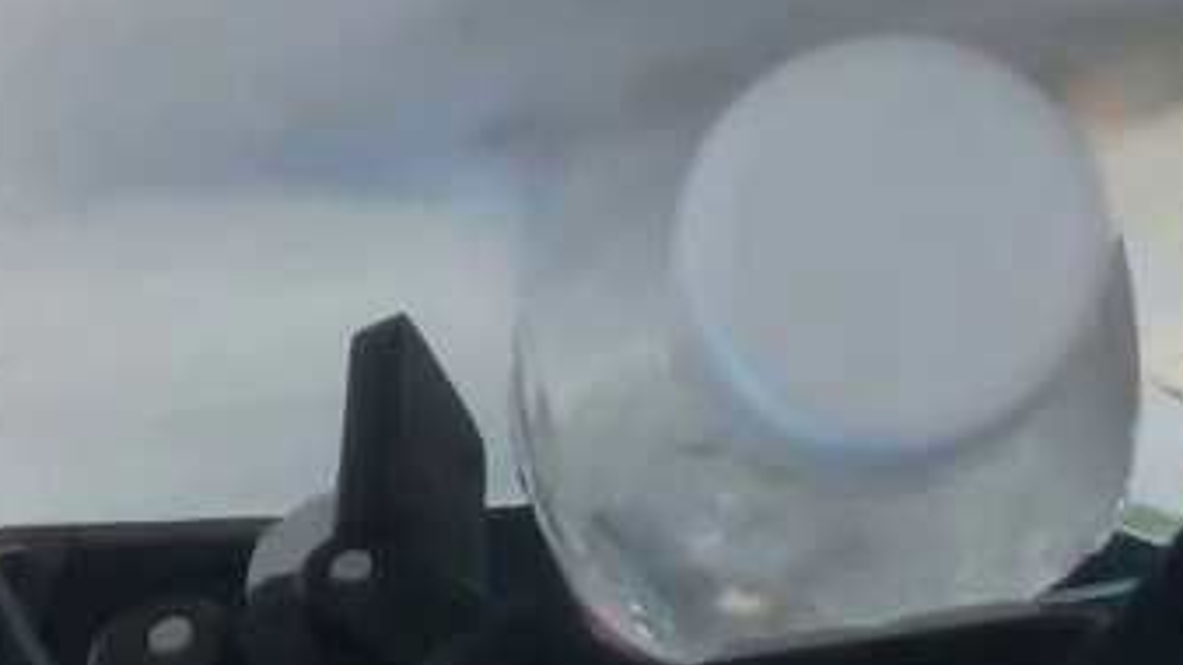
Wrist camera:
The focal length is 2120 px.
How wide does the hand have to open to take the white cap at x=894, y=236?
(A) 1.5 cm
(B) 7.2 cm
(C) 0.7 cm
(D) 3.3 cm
(D)
